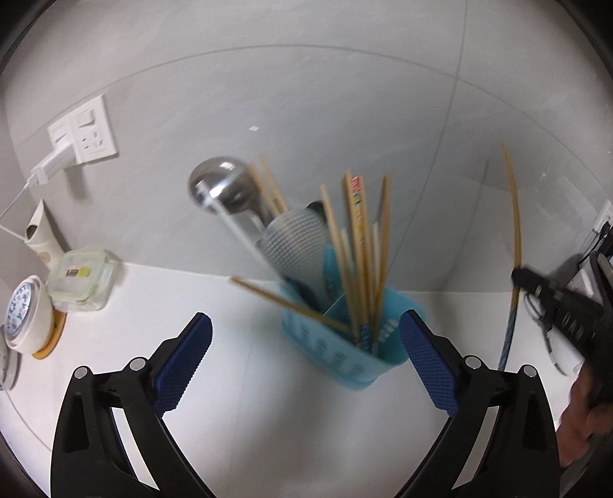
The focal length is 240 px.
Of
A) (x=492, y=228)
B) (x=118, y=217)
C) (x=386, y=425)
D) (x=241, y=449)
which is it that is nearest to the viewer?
(x=241, y=449)

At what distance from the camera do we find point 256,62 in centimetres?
15.6

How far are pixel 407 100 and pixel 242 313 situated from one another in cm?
35.5

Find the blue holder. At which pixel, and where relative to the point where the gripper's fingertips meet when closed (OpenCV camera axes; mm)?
(345, 344), offset (38, 51, 72)

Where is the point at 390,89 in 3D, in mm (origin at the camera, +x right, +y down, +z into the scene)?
(78, -147, 166)

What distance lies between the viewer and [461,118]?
17.1cm

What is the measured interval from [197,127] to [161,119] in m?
0.05

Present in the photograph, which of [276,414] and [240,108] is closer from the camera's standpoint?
[240,108]

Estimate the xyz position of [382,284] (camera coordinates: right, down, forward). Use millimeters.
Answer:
(83, 34, 238)

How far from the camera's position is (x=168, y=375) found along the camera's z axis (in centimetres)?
6.5

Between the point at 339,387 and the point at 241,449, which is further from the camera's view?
the point at 339,387

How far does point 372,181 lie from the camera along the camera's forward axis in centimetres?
24.2

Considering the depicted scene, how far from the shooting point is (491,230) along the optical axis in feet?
0.88

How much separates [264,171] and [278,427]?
31.0 cm

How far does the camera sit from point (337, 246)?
0.23 m

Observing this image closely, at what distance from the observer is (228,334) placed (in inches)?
12.87

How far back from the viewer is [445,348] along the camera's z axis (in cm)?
7.3

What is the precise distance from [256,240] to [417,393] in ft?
1.00
